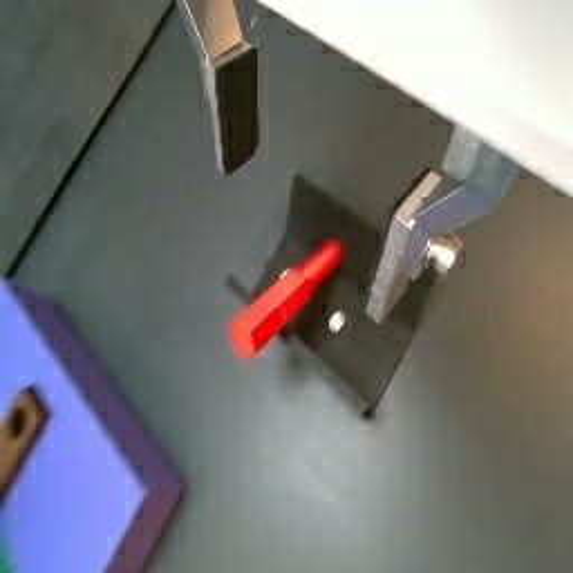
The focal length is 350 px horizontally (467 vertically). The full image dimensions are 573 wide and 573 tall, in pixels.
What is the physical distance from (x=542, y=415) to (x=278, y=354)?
0.18 m

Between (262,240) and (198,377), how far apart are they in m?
0.11

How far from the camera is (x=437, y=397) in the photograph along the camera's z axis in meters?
0.24

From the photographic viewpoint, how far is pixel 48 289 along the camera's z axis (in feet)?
1.26

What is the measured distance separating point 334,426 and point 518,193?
0.621 feet

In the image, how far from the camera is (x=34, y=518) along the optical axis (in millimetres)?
257

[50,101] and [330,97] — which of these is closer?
[330,97]

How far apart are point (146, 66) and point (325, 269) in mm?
319

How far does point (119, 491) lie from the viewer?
0.24 m

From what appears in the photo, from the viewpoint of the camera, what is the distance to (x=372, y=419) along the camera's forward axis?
0.25 meters

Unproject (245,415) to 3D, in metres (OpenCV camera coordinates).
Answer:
(-0.028, 0.077, 0.283)

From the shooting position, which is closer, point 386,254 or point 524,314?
point 386,254

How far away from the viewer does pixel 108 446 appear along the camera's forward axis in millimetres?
252

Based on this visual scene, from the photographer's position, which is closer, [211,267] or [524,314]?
[524,314]

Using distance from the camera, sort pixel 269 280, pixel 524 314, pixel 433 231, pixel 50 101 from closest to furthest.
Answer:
pixel 433 231
pixel 524 314
pixel 269 280
pixel 50 101

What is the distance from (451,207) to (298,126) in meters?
0.26

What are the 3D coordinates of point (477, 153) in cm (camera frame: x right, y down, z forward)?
(5.1, -2.6, 9.0)

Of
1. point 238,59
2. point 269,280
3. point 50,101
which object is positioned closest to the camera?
point 238,59

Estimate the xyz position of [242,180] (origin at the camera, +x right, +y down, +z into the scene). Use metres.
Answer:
(-0.036, -0.079, 0.338)

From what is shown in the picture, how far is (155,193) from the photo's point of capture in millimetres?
369

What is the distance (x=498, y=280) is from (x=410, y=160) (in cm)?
9.9

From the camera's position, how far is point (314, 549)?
0.24 meters

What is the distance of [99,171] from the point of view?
404mm
